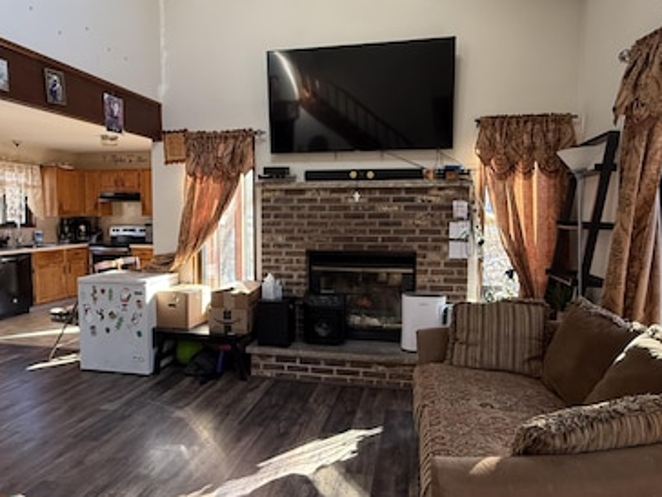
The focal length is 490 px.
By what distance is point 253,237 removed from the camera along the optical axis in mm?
4543

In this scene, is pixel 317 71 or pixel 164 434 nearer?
pixel 164 434

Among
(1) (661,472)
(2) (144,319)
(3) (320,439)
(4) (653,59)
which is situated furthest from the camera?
(2) (144,319)

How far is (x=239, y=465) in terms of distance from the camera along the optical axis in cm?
266

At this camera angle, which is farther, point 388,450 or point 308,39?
point 308,39

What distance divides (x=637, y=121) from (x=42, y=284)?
22.5 ft

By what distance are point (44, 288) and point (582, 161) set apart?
6571 millimetres

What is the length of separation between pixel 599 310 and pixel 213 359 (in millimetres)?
2911

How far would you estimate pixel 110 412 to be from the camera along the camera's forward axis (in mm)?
3319

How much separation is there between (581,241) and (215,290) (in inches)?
114

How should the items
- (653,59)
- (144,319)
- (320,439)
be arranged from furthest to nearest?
(144,319), (320,439), (653,59)

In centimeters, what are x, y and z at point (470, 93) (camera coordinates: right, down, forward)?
(115, -130, 410)

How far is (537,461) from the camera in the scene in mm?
1416

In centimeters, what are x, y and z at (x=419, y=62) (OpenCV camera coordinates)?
(72, -155, 406)

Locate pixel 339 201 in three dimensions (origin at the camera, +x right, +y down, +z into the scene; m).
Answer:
(0.06, -0.41, 4.23)

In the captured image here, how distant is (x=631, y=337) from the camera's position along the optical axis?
7.21 ft

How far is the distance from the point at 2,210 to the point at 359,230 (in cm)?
514

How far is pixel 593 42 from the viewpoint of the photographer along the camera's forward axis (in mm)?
3661

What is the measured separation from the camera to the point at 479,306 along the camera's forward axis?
2999 mm

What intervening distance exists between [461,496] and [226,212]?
11.9 feet

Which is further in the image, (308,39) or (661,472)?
(308,39)

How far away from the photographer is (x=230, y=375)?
13.3ft

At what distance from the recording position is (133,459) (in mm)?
2694
